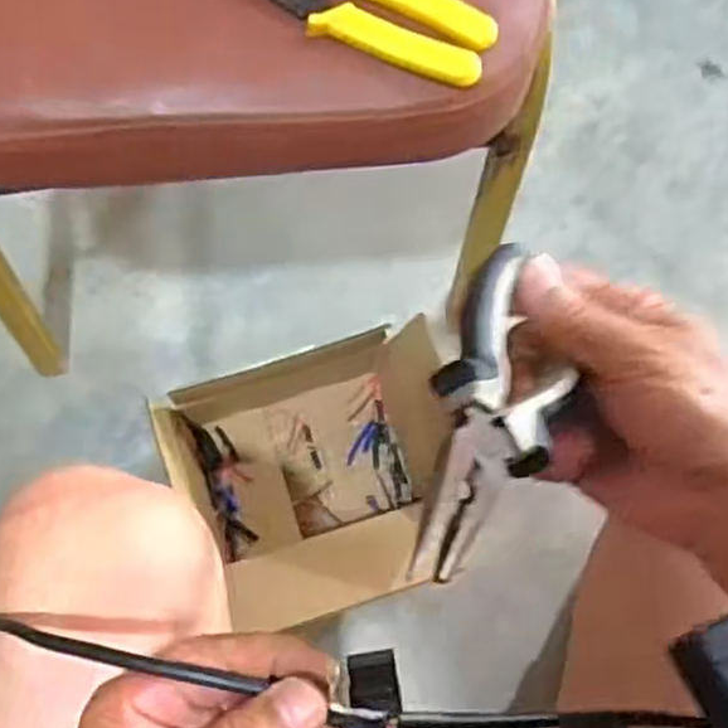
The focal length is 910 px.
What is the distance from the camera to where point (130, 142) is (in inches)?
18.46

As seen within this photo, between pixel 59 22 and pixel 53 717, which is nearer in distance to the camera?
pixel 53 717

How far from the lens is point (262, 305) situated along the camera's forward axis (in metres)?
0.902

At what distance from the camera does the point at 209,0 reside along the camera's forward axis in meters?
0.471

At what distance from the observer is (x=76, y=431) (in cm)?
84.8

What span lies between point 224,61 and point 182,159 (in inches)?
2.19

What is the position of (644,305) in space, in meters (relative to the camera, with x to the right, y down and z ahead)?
(0.108, -0.022, 0.354)

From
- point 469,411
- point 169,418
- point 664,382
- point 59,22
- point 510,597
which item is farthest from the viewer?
point 510,597

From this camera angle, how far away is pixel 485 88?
492 mm

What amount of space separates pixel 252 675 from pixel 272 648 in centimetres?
1.1

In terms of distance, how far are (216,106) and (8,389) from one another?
0.477 metres

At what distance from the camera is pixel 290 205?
0.931 m

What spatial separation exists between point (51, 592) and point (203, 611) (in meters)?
0.063

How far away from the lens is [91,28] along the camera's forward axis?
1.533 feet

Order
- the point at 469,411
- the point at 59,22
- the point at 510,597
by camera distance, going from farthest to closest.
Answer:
1. the point at 510,597
2. the point at 59,22
3. the point at 469,411

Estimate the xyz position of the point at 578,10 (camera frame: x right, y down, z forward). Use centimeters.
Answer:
(23.1, -38.1, 99.6)

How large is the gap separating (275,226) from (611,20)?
1.443 feet

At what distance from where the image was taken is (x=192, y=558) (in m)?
0.393

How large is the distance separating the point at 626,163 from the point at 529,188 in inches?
3.90

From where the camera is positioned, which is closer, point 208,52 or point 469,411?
point 469,411

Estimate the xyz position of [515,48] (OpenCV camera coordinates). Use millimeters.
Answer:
(81, -168, 491)

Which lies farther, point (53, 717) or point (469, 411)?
point (53, 717)

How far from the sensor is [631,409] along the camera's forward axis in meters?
0.336
